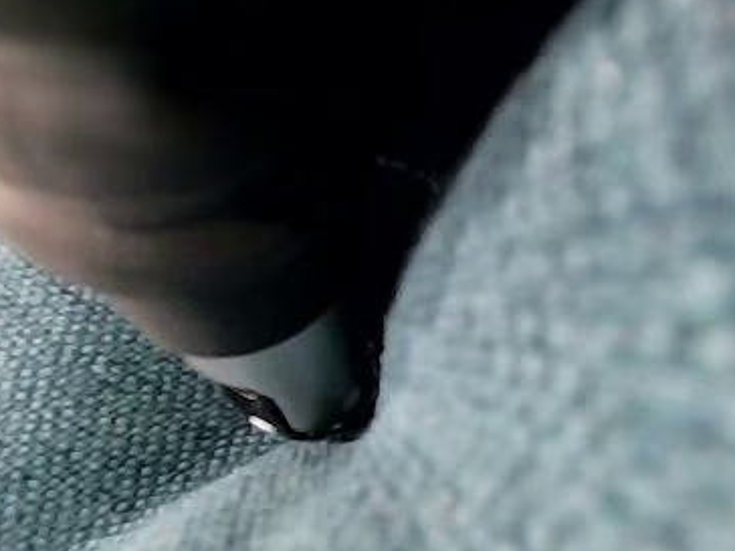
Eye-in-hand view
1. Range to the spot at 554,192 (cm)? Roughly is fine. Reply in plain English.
In camera coordinates, the spot at 554,192 has a depth of 5 cm.
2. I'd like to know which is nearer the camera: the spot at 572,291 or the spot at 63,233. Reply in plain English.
Of the spot at 572,291 and the spot at 63,233, the one in front from the camera's view is the spot at 572,291.
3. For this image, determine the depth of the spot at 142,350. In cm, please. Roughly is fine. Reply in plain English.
In this image, the depth of the spot at 142,350 is roughly 11 cm.
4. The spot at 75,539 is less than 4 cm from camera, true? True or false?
false
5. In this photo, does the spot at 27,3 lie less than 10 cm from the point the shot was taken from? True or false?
true
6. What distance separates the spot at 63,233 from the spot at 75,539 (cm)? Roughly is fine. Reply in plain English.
Going straight from the spot at 63,233 to the spot at 75,539 covers 5 cm.
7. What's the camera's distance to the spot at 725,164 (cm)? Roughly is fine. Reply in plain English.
The camera is separated from the spot at 725,164 by 4 cm.
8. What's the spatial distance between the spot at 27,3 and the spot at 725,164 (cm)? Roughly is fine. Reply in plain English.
The direct distance between the spot at 27,3 and the spot at 725,164 works out to 6 cm.
